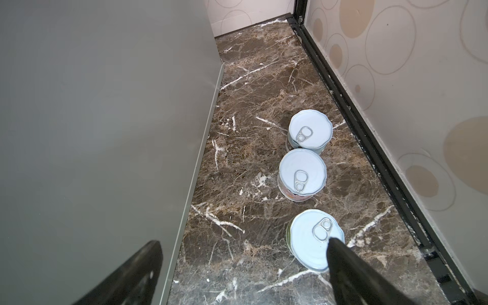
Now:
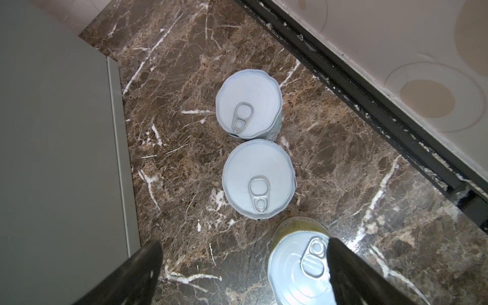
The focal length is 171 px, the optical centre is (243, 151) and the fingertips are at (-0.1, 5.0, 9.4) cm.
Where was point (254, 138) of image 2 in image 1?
[308, 148]
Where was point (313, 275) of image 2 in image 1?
[319, 238]
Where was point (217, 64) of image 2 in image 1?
[290, 99]
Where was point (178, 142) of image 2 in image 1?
[247, 134]
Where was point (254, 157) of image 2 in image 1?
[304, 158]
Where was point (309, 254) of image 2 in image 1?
[320, 225]
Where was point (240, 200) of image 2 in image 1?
[286, 179]
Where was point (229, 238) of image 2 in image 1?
[259, 208]
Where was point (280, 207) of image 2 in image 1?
[311, 193]
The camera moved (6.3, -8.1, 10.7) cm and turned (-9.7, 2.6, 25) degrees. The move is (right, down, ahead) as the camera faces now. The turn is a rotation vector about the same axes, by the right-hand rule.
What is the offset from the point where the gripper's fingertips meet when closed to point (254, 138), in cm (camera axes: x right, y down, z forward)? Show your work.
Same point in image 1: (308, 148)
Lens distortion: small
Corrected for the turn = (308, 148) rotated by (9.7, -2.6, -25) degrees = (288, 94)
Parallax in y = 94 − 138 = -44 px
Pixels from centre = 94 − 151 = -57 px
Depth = (focal length × move down − pixels from centre × move ahead) / parallax = (171 × (-8.1) − (-57) × 10.7) / (-44) = (-1385.1 − (-609.9)) / (-44) = -775.2 / (-44) = 17.6 cm
Right of the camera = (x − centre x) × depth / focal length = (254 − 243) × 17.6 / 171 = 1.1 cm
Down from the camera = (y − centre y) × depth / focal length = (138 − 151) × 17.6 / 171 = -1.3 cm
From the fingertips = (right, down, depth) − fingertips = (1.1, -1.3, 17.6) − (-0.1, 5.0, 9.4) = (1.2, -6.3, 8.2) cm
Between the fingers? no
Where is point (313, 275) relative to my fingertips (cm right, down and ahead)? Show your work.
Same point in image 1: (319, 238)
Lens distortion: small
Corrected for the turn = (319, 238) rotated by (9.7, -2.6, -25) degrees = (328, 169)
Parallax in y = 169 − 275 = -106 px
Pixels from centre = 169 − 151 = 18 px
Depth = (focal length × move down − pixels from centre × move ahead) / parallax = (171 × (-8.1) − 18 × 10.7) / (-106) = (-1385.1 − 192.6) / (-106) = -1577.7 / (-106) = 14.9 cm
Right of the camera ≈ 6.1 cm
Down from the camera ≈ 10.2 cm
From the fingertips = (right, down, depth) − fingertips = (6.1, 10.2, 14.9) − (-0.1, 5.0, 9.4) = (6.2, 5.2, 5.5) cm
Between the fingers? no
